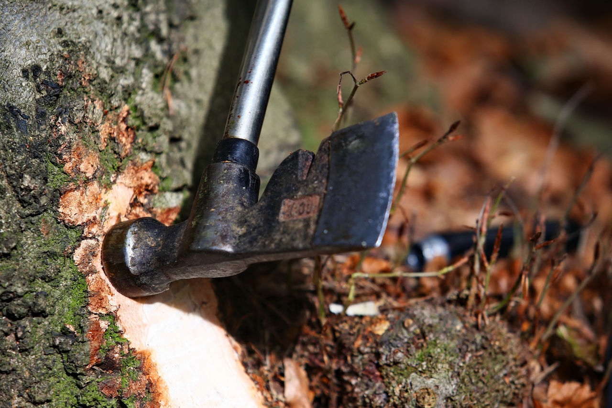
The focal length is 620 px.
[request] What distance separates the axe blade from the camera (cm)? No need to be exact. Say it as you would aloud.
[reply] thirty centimetres
[request] For this photo, is the surface at 153,43 or the axe head at 268,223 closer to the camera?
[reply] the axe head at 268,223
[request] Which is nearest the camera out of the surface at 460,343 and the surface at 35,183?
[reply] the surface at 35,183
[request] does the camera sit more than 70 centimetres from the surface at 88,229
Answer yes or no.
[reply] no
[request] Between the axe blade at 359,185 and the axe head at 268,223, how far is it (cm)? No need to be exact. Say it as you would aloud.
[reply] five centimetres
